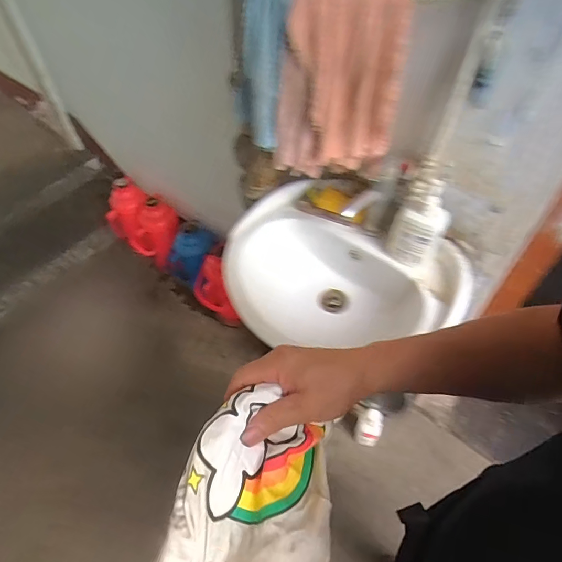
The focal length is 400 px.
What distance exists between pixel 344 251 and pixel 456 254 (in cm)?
23.3

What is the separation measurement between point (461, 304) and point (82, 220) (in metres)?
1.814

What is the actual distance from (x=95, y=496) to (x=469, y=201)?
1400 millimetres

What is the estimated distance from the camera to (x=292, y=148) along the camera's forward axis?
2.487 ft

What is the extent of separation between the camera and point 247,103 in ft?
2.453

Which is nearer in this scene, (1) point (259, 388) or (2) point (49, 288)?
(1) point (259, 388)

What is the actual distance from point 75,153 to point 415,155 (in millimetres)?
1892

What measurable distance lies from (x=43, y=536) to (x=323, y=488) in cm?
127.4

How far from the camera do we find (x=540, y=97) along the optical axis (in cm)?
63.3

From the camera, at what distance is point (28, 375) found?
1474 mm

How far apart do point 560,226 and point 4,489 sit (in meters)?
1.673

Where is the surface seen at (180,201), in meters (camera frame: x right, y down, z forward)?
(-0.396, -0.315, 1.573)

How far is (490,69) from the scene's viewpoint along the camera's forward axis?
0.595m

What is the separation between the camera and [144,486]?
1378 mm

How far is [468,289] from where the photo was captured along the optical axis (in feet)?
2.966

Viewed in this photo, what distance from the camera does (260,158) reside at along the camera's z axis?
35.23 inches

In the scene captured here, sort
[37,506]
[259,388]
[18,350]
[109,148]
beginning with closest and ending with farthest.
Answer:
1. [259,388]
2. [37,506]
3. [18,350]
4. [109,148]

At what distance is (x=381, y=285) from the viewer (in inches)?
36.41

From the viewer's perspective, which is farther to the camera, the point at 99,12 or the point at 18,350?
the point at 18,350

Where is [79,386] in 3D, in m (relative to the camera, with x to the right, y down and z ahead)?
(-0.720, 0.376, 1.430)

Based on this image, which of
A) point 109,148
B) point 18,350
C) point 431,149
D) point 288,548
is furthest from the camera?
point 109,148

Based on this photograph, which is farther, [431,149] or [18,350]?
[18,350]

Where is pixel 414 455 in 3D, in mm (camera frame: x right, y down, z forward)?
(441, 577, 1348)
